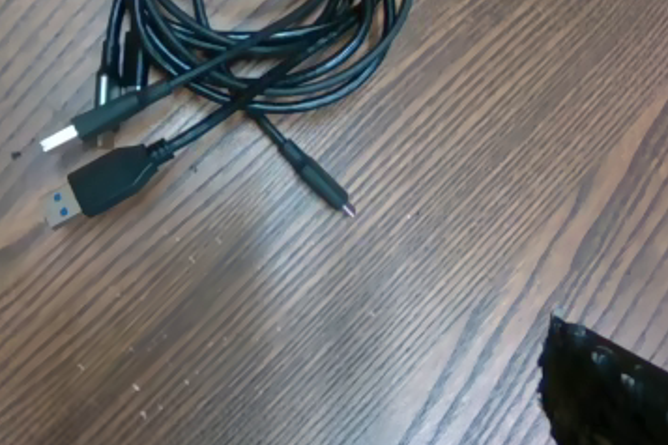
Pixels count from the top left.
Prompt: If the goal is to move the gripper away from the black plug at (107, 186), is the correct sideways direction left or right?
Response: right

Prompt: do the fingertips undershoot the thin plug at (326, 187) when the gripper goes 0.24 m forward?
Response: nope

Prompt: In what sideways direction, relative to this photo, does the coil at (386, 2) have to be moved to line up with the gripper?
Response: left

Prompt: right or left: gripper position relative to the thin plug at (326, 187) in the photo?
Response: left

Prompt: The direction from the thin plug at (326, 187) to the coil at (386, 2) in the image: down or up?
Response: up

